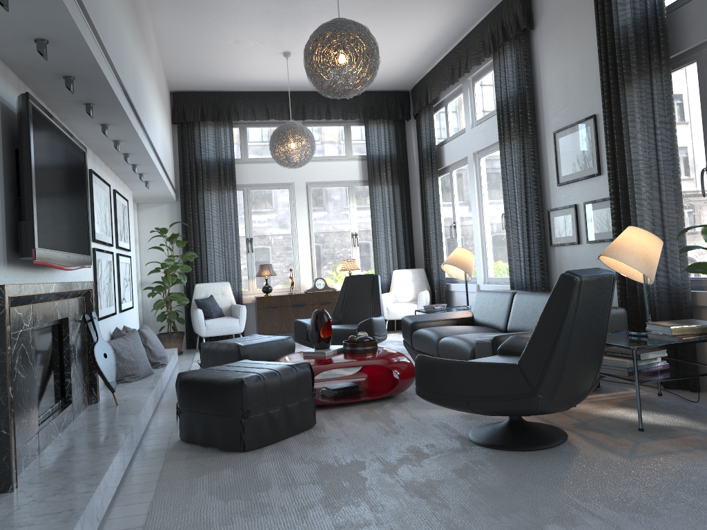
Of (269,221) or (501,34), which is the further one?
(269,221)

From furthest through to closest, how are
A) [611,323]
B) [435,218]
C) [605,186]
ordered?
1. [435,218]
2. [605,186]
3. [611,323]

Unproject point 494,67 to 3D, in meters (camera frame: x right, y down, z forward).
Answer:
(1.38, -1.69, 5.99)

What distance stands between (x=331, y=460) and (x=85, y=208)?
2.06 m

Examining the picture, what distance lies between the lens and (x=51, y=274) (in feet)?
10.6

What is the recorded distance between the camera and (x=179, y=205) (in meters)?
7.89

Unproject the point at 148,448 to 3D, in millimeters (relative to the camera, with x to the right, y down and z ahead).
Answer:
(-1096, 1117, 3276)

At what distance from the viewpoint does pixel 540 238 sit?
17.7 feet

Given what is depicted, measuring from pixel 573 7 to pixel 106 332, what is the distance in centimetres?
446

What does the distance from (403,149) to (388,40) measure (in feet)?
6.95

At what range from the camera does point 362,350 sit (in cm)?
416

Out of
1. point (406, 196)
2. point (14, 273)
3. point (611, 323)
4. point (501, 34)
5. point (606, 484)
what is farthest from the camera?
point (406, 196)

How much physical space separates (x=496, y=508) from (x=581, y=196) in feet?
10.8

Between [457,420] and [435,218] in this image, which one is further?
[435,218]

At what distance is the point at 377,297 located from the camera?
5927 mm

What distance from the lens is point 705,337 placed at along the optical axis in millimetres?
3148

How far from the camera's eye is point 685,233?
3905 millimetres

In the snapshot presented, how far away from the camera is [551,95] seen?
5.24 m

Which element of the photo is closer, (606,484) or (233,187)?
(606,484)

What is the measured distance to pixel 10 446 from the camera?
226 centimetres

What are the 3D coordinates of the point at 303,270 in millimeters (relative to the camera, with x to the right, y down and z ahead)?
(-670, 407, 8190)

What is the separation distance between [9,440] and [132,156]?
9.74 ft

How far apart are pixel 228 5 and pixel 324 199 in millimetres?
3331
